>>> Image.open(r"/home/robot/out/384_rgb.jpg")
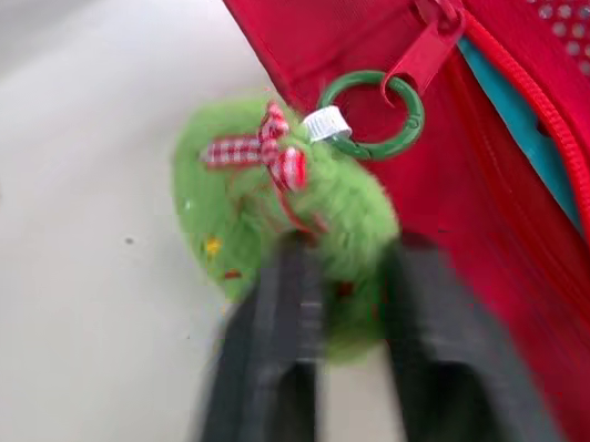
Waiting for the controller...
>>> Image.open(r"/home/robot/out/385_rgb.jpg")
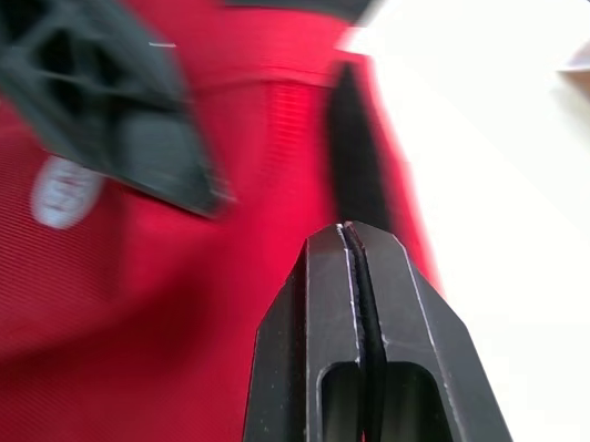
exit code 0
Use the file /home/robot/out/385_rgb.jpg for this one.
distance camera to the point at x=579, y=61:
366 millimeters.
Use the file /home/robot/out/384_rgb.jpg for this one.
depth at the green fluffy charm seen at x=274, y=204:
92 millimeters.
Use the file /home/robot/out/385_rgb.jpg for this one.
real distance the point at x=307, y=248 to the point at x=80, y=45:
63 millimeters.
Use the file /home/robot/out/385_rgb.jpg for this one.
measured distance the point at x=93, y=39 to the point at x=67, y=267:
62 millimeters.
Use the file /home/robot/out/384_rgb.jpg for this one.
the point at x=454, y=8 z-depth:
105 millimeters.
